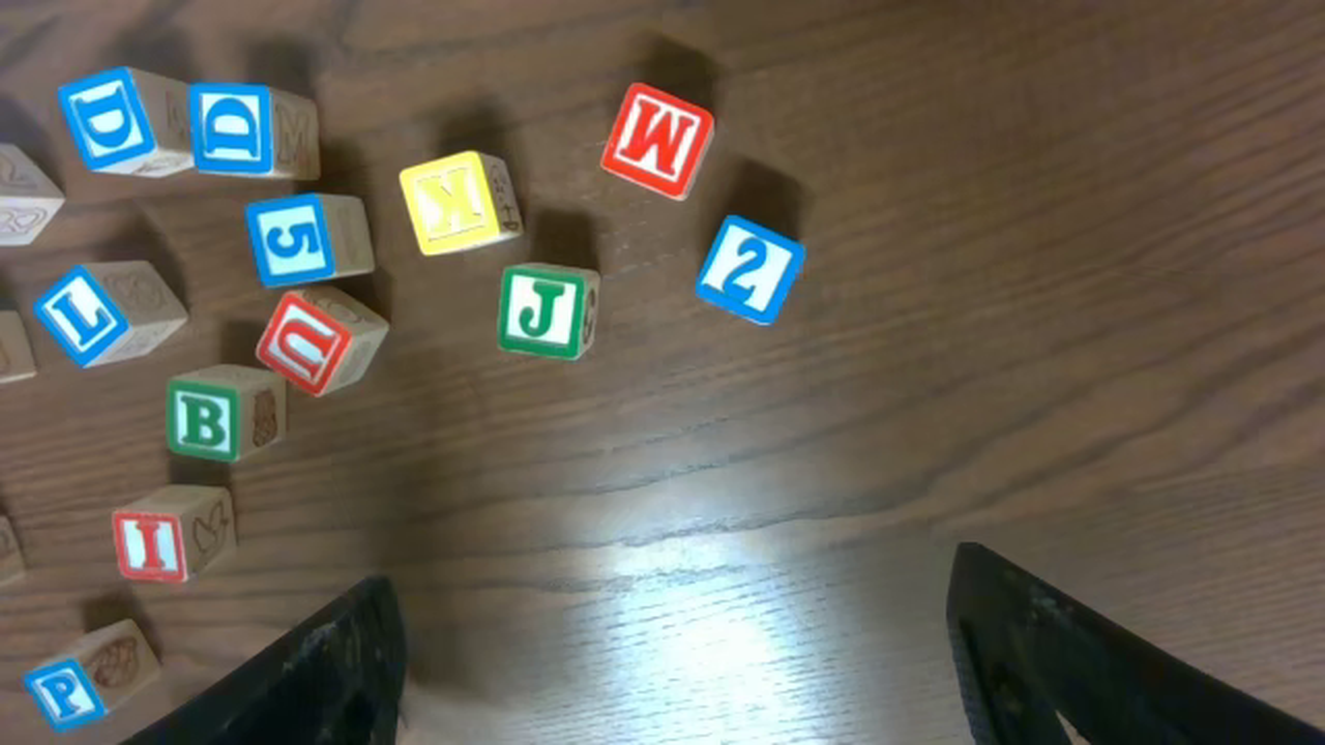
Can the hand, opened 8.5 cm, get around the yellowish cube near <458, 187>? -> Yes.
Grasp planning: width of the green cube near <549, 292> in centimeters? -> Roughly 3.3 cm.
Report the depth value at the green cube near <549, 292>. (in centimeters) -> Roughly 23.7 cm.
